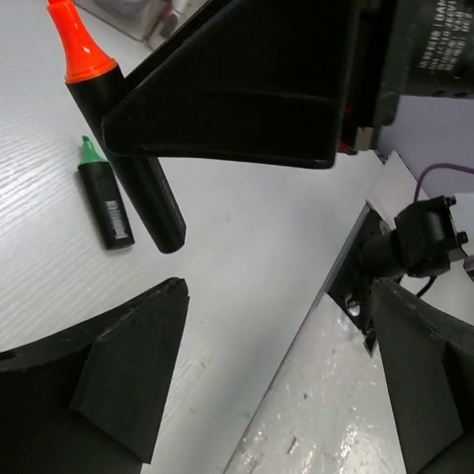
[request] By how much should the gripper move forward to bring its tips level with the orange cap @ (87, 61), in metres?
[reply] Roughly 0.041 metres.
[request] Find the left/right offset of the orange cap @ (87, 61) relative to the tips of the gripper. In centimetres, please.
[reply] Estimate: 6.0 centimetres left.
